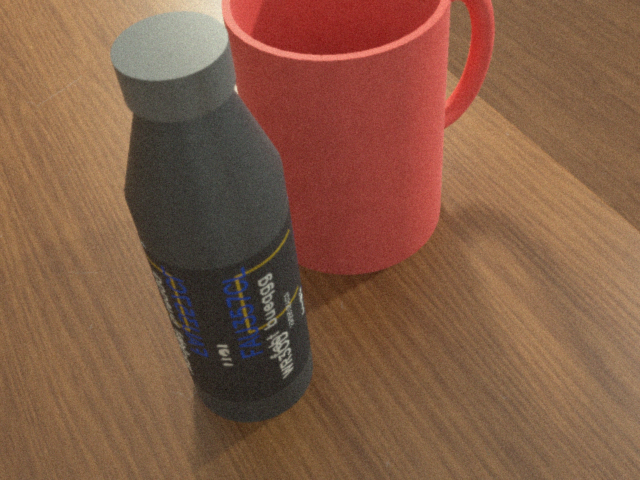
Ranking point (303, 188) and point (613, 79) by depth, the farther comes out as point (613, 79).
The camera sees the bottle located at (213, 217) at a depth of 216 mm.
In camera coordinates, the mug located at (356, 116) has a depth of 275 mm.
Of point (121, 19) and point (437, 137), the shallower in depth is point (437, 137).
